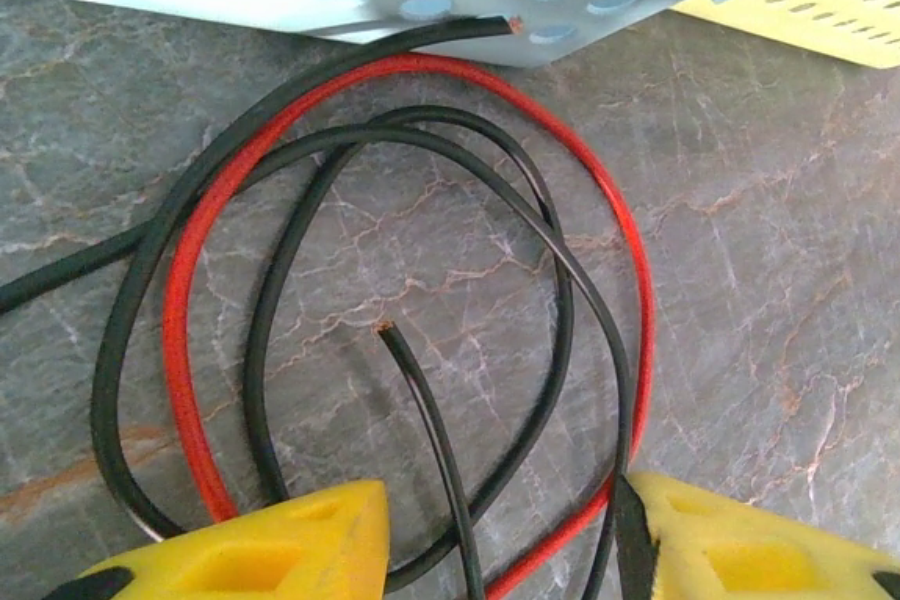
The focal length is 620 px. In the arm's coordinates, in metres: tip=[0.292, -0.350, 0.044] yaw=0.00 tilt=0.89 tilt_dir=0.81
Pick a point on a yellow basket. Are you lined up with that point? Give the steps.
Yellow basket: pixel (871, 7)
Spot straight below the gripper: (402, 481)
Error right in the image ≈ 0.141 m
Error up in the image ≈ 0.130 m
Image right, in the arm's axes = (cos(yaw), sin(yaw)) = (cos(0.00), sin(0.00)) = (1.000, 0.000)
Image up, in the arm's axes = (-sin(yaw), cos(yaw)) = (0.000, 1.000)
Move = error right × image right + error up × image up = 0.141 × (1.000, 0.000) + 0.130 × (0.000, 1.000) = (0.141, 0.130) m
Target = tip + move = (0.292, -0.350) + (0.141, 0.130) = (0.433, -0.220) m
Distance to move = √(0.141² + 0.130²) = 0.192 m
Lined up (within 0.02 m)? 0.192 ≥ 0.02, so no
